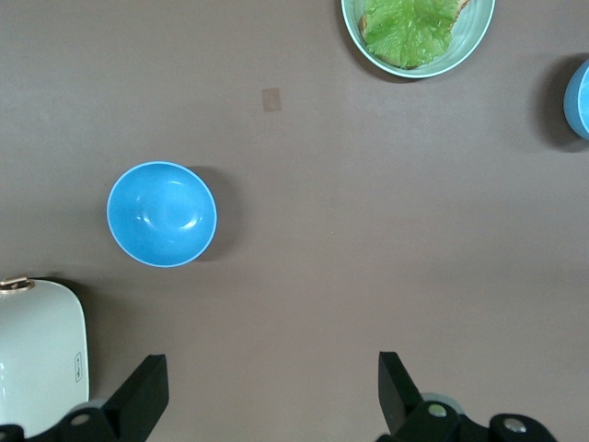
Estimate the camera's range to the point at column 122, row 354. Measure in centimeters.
53.6 centimeters

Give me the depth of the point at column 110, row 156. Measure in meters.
0.480 meters

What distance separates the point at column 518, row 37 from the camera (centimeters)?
48.1 centimeters

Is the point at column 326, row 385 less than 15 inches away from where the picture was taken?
no

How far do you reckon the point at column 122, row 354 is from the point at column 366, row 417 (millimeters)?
400 millimeters

